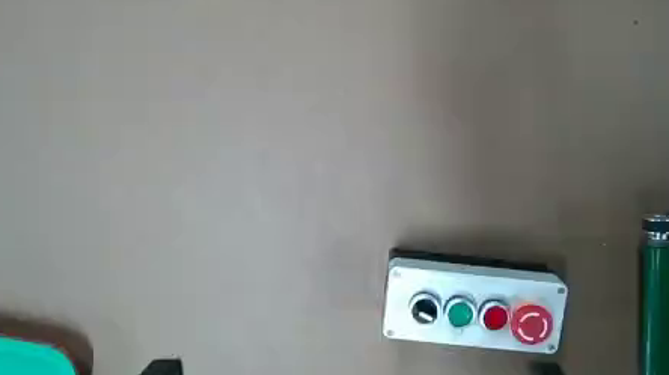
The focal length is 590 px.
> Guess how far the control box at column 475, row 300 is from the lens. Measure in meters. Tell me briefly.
The control box at column 475, row 300 is at a depth of 0.552 meters.
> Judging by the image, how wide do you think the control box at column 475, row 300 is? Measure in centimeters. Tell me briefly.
To fit around the control box at column 475, row 300, the fingers should spread 8.0 centimeters.
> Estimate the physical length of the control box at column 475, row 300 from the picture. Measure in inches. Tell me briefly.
Measured along its longest side, the control box at column 475, row 300 is about 6.7 inches.
